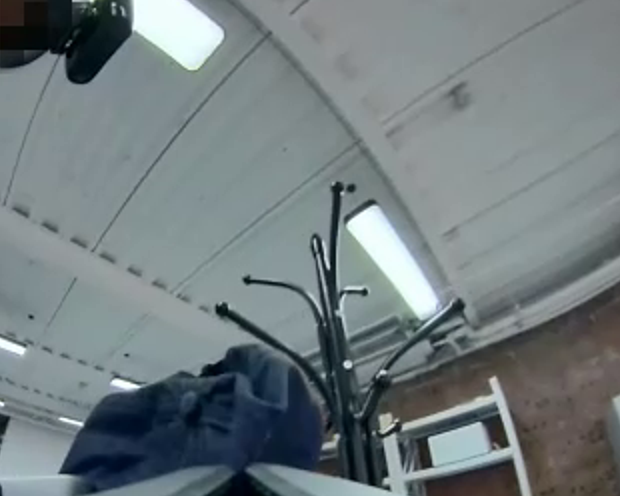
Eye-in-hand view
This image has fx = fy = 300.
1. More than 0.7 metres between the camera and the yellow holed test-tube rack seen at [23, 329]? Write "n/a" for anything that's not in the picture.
n/a
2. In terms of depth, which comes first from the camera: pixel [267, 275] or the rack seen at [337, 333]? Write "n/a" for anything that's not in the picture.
The rack seen at [337, 333]
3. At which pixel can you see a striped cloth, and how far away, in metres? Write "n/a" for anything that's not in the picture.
n/a
